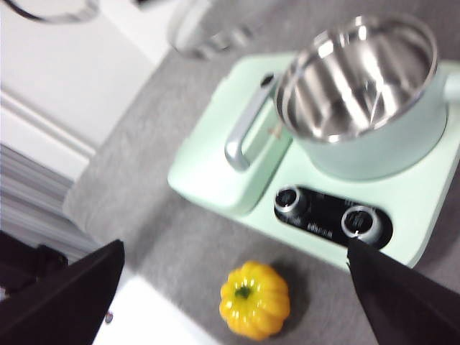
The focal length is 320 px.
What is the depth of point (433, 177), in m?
0.31
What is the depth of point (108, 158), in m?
0.83
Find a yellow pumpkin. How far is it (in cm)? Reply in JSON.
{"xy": [254, 309], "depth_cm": 35.1}
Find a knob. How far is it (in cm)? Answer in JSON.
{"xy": [361, 223], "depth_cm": 30.8}
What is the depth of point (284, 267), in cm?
41.2
